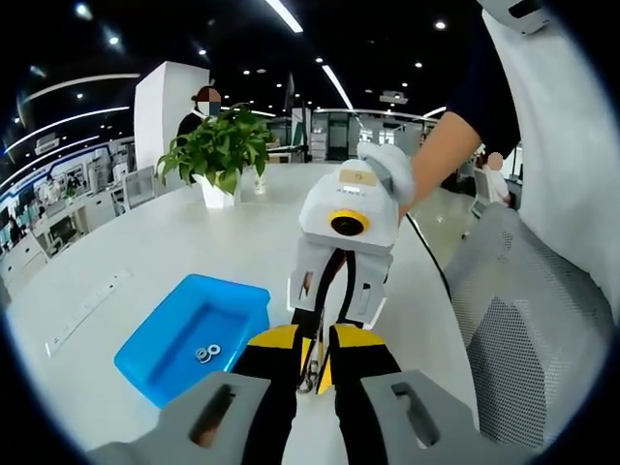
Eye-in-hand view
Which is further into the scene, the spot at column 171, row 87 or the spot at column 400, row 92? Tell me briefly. the spot at column 400, row 92
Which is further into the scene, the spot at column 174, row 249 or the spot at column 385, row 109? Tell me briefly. the spot at column 385, row 109
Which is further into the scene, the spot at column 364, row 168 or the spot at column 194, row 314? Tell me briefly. the spot at column 194, row 314
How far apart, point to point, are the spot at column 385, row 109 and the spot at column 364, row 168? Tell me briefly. About 6.230 m apart.
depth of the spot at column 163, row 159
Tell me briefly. 0.485 m or so.
